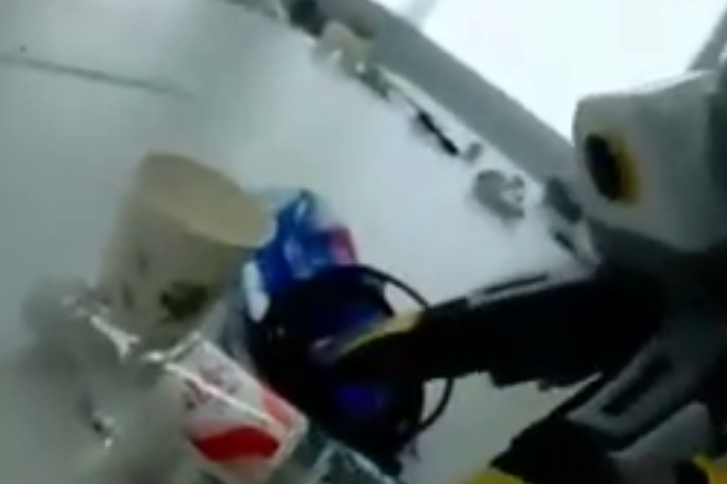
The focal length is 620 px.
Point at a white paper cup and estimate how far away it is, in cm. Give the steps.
Position in the image: (189, 230)
Edge pixels: (117, 222), (230, 278)
Size in the image = √((230 − 117)² + (278 − 222)²) = 126 px
True size ≈ 5.3 cm
Depth = focal length × true size / size in the image = 620 × 5.3 / 126 = 26.1 cm
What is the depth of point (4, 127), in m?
0.38
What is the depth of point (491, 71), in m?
2.61
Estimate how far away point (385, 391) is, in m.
0.32
